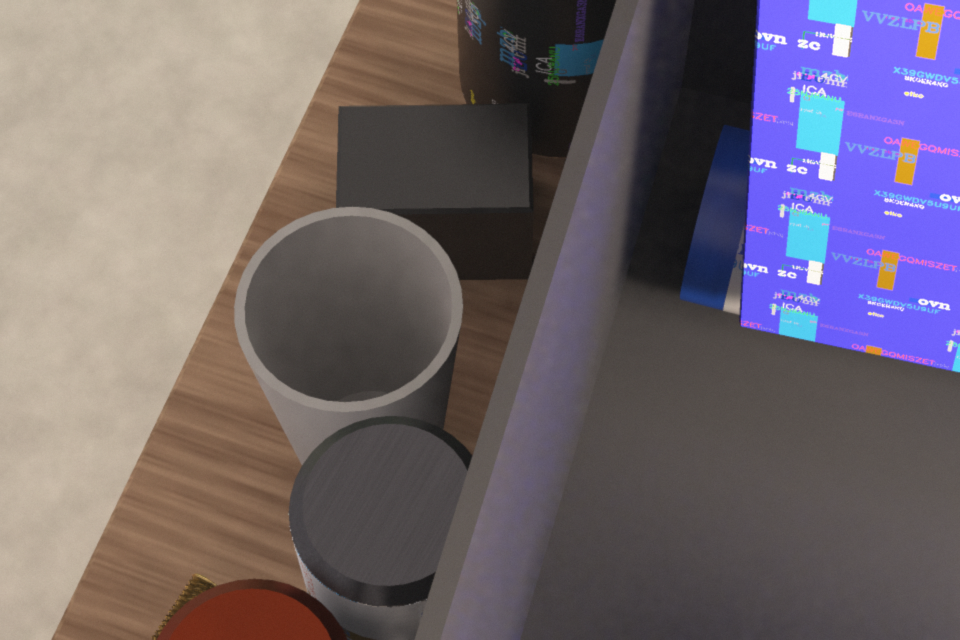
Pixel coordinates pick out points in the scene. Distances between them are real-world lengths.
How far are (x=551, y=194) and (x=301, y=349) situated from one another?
128mm

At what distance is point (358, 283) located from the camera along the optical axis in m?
0.610

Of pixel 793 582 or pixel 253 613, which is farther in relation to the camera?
pixel 793 582

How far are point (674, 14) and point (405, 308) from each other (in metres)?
0.123

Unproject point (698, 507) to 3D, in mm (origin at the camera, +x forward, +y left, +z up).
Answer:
(650, -72, -62)

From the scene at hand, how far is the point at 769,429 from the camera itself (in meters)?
0.662

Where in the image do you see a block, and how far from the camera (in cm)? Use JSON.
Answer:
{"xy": [446, 178], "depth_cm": 65.0}

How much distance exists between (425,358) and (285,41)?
1099mm

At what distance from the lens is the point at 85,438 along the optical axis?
1528 millimetres

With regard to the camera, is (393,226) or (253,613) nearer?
(253,613)

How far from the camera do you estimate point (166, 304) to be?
1578 mm

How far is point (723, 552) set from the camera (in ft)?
2.109

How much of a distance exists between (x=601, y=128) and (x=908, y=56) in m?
0.078

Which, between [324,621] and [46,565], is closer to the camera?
[324,621]

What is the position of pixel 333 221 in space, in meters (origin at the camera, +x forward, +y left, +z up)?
(0.580, 0.043, 0.029)

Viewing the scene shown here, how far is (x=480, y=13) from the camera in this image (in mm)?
649

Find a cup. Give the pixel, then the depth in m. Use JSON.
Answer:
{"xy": [350, 322], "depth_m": 0.629}

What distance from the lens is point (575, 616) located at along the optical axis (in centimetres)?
63.4

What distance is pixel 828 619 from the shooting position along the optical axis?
63.3cm
